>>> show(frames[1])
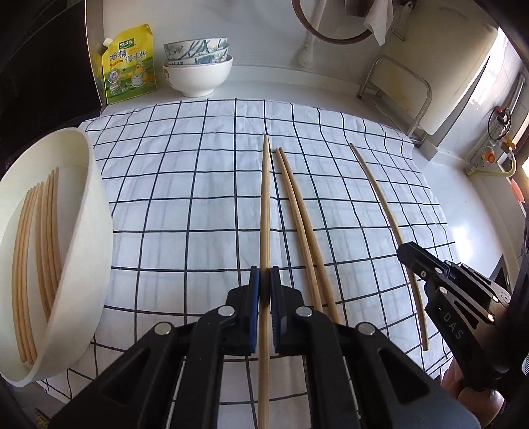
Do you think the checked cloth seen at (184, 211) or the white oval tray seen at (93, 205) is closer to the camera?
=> That's the white oval tray.
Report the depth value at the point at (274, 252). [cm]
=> Roughly 18.5 cm.
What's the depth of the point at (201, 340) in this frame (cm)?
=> It's 6.0 cm away.
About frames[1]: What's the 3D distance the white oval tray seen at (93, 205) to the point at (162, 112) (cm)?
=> approx 23.5 cm
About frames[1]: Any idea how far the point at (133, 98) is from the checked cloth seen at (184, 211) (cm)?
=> That's roughly 35.5 cm.
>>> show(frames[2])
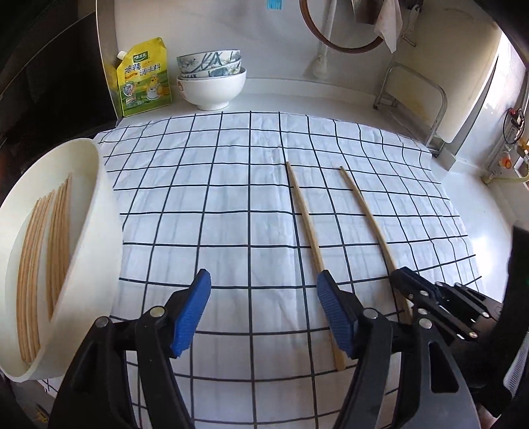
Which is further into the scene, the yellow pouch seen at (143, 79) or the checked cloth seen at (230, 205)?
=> Looks like the yellow pouch.
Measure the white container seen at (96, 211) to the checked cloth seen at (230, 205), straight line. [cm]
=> ~13.3 cm
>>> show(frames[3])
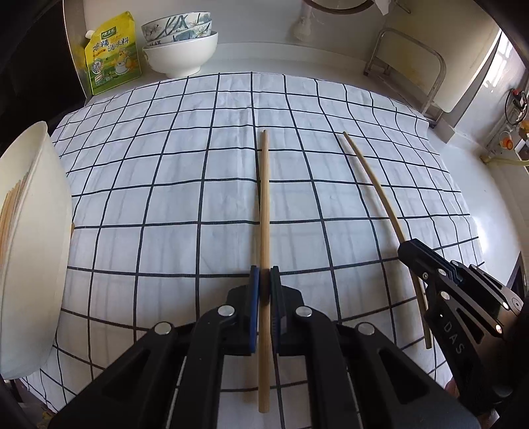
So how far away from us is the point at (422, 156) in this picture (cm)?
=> 22.3 cm.
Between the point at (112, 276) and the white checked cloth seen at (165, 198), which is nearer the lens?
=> Closer: the point at (112, 276)
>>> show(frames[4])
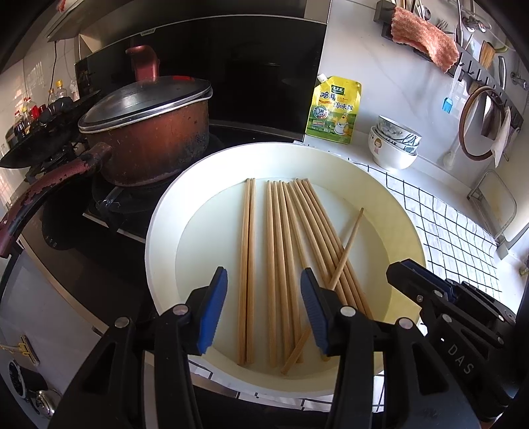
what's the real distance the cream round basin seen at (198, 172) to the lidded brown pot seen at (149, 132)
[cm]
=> roughly 7.7 cm
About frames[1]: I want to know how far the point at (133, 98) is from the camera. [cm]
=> Close to 31.6 cm.
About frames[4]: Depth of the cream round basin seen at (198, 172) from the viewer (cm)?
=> It's about 22.5 cm away.
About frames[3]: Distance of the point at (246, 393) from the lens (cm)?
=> I'd estimate 9.2 cm.
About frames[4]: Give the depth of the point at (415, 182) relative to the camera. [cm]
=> It's roughly 42.6 cm from the lens.
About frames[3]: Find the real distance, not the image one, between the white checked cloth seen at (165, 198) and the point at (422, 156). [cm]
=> About 33.4 cm apart.
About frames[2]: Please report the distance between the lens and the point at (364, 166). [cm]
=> Close to 27.2 cm.
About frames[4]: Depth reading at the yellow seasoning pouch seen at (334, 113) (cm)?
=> 43.6 cm.
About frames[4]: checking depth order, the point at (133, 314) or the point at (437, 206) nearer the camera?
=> the point at (133, 314)
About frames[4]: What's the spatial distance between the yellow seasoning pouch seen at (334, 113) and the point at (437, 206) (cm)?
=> About 34.3 cm.
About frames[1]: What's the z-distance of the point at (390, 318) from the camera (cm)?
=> It's roughly 16.3 cm from the lens.
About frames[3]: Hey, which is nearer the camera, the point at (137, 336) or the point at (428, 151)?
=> The point at (137, 336) sits closer.
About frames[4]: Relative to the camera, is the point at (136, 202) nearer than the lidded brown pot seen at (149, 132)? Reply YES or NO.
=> NO
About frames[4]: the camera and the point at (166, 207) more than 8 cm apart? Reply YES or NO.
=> YES
